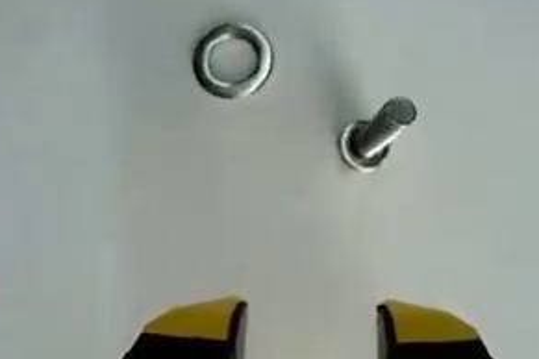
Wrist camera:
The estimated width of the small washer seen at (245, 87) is 1.3 inches.
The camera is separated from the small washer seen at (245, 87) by 6.4 inches.
